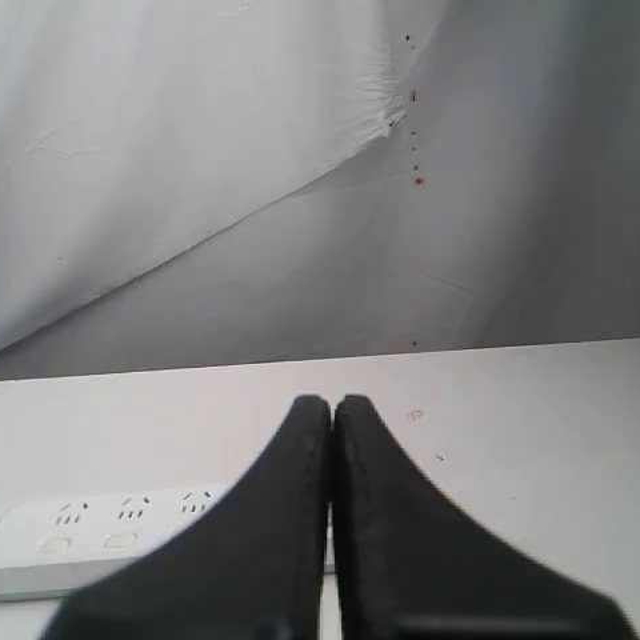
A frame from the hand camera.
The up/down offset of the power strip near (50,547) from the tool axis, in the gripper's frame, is 21.5 centimeters down.
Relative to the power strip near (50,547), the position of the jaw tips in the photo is higher.
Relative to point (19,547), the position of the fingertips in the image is higher.
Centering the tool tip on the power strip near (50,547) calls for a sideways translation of 16.7 centimeters left.
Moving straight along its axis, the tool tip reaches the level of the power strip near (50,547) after 22.9 centimeters.
